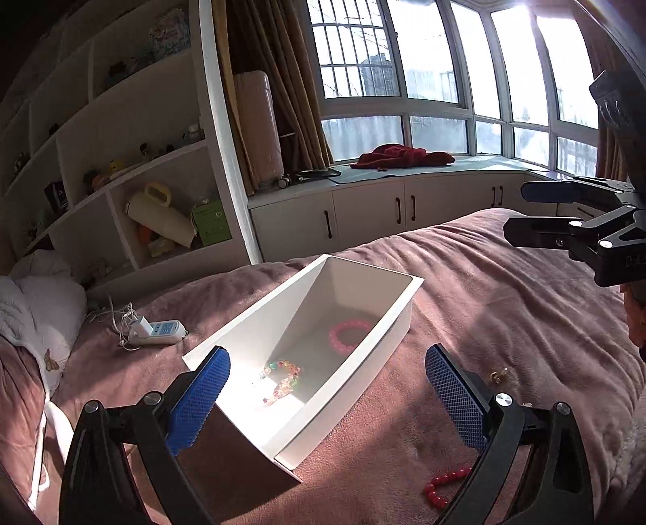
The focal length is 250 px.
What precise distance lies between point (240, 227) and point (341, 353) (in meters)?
0.478

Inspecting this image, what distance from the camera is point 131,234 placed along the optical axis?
0.605m

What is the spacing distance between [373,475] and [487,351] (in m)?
0.235

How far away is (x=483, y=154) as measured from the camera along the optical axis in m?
1.705

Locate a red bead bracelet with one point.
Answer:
(442,485)

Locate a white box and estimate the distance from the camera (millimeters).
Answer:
[250,323], 333 millimeters

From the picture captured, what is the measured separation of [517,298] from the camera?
356 mm

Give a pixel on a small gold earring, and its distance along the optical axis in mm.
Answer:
[498, 376], 261 mm

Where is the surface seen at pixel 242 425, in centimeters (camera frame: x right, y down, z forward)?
(-7.7, 13.6, 19.3)

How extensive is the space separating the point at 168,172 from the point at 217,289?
433mm

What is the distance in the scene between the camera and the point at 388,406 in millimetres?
277

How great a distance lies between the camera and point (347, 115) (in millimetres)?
1381

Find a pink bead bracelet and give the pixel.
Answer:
[348,334]

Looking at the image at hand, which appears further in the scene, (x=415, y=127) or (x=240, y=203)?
(x=415, y=127)

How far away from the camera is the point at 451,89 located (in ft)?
4.610

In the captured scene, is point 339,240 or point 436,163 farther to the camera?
point 436,163

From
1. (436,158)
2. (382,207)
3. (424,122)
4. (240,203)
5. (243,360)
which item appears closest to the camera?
(243,360)

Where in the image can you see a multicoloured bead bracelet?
(287, 382)

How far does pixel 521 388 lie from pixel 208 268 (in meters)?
0.792

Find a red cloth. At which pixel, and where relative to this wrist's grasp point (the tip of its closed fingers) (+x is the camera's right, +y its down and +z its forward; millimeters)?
[400,156], offset (428, -740, 1127)

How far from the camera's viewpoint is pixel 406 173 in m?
1.080

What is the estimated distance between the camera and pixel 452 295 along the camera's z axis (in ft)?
1.355

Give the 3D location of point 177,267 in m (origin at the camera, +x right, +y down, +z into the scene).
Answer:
(-0.454, -0.034, 0.664)
